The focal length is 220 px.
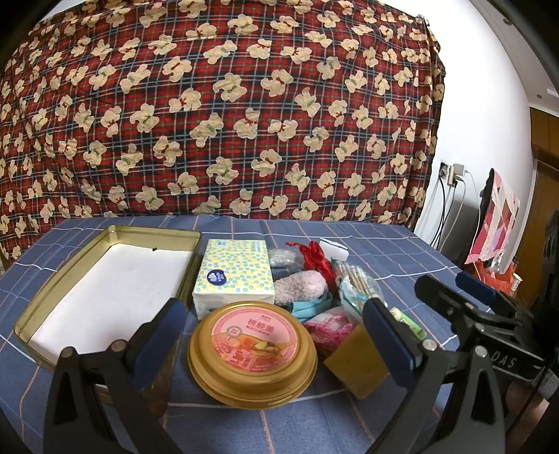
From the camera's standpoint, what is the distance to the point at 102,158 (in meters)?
0.375

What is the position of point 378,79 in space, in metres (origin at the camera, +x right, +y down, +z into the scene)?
(0.319, -0.485, 0.457)

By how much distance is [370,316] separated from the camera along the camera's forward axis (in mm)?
97

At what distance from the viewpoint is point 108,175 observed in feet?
1.316

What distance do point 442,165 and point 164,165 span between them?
1019 mm

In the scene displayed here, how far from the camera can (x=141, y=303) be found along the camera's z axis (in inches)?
9.10

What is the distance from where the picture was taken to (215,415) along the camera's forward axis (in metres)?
0.134

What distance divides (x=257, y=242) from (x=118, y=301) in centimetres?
22.5

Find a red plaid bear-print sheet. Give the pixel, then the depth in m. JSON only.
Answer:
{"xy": [223, 104], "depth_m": 0.403}

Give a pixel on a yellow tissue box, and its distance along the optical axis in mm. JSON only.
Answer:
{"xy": [234, 275], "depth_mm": 245}

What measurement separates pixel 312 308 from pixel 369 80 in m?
0.634

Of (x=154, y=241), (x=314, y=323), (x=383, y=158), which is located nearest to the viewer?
(x=314, y=323)

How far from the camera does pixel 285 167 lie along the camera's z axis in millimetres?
528

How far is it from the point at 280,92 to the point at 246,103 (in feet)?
0.283

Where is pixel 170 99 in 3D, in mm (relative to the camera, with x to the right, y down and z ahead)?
(-232, -316, 365)

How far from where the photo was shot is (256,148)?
1.584ft

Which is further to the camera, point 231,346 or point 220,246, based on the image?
point 220,246

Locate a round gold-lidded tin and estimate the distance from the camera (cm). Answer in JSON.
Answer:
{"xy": [253, 353], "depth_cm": 15.5}

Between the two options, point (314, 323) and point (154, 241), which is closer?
point (314, 323)

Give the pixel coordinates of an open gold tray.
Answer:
(63, 279)

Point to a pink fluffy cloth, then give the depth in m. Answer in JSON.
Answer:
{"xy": [300, 285], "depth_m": 0.236}

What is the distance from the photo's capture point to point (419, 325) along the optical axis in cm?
25.8
